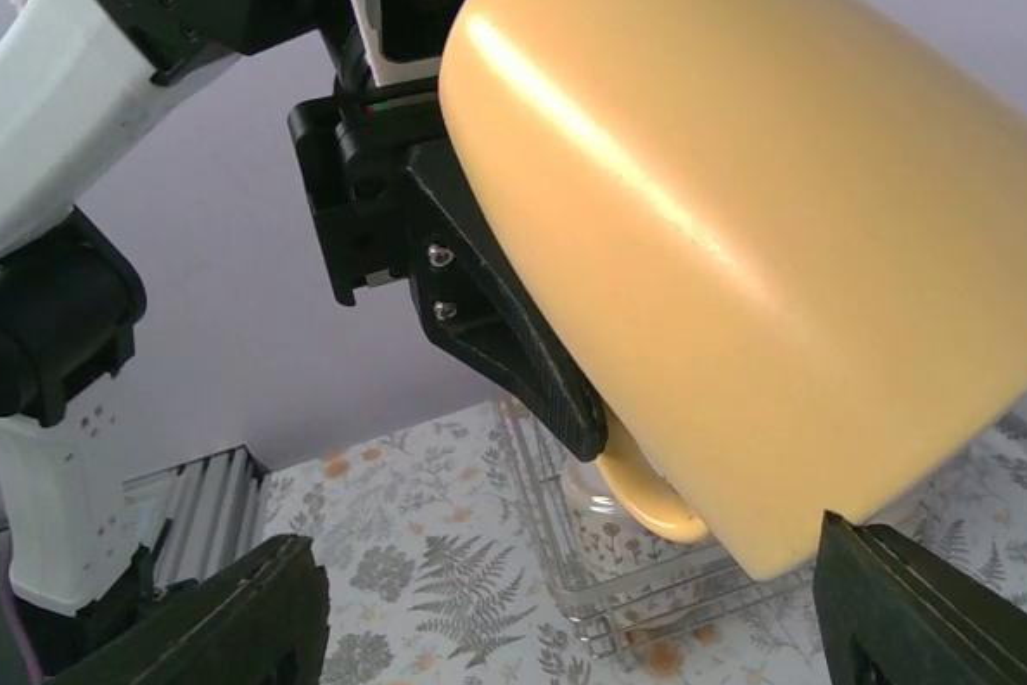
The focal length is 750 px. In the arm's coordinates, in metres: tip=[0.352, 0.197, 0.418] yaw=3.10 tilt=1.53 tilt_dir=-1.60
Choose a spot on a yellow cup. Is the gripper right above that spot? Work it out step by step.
Yellow cup: pixel (766, 232)
Where the gripper would land: below the image
Gap right in the image ≈ 0.028 m
Gap up in the image ≈ 0.017 m
Image right, in the arm's axes = (cos(yaw), sin(yaw)) = (cos(3.10), sin(3.10)) = (-0.999, 0.042)
Image up, in the arm's axes = (-sin(yaw), cos(yaw)) = (-0.042, -0.999)
Move = gap right × image right + gap up × image up = 0.028 × (-0.999, 0.042) + 0.017 × (-0.042, -0.999) = (-0.029, -0.016) m
Target = tip + move = (0.352, 0.197) + (-0.029, -0.016) = (0.323, 0.181) m
Distance to move = √((-0.029)² + (-0.016)²) = 0.033 m
Lined up (within 0.02 m)? 0.033 ≥ 0.02, so no
